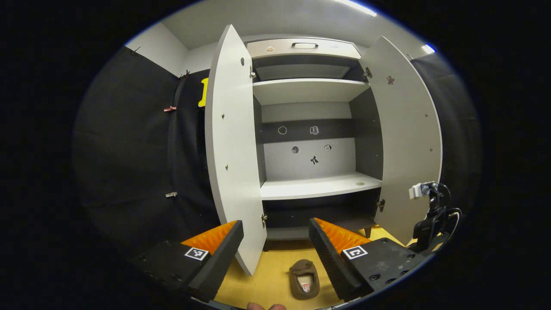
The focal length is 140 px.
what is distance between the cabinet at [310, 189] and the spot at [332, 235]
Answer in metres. About 0.381 metres.
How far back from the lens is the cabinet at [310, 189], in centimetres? About 46.9 centimetres.
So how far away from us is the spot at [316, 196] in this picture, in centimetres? About 42.5 centimetres.
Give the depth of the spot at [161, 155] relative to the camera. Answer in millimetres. About 710 millimetres.
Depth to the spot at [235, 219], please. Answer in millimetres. About 233 millimetres.
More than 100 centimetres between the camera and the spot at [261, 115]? No.
